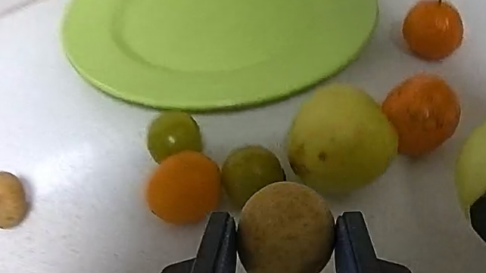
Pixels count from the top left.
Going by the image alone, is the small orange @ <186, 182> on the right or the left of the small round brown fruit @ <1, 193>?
right
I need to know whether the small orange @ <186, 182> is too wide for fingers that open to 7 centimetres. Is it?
no
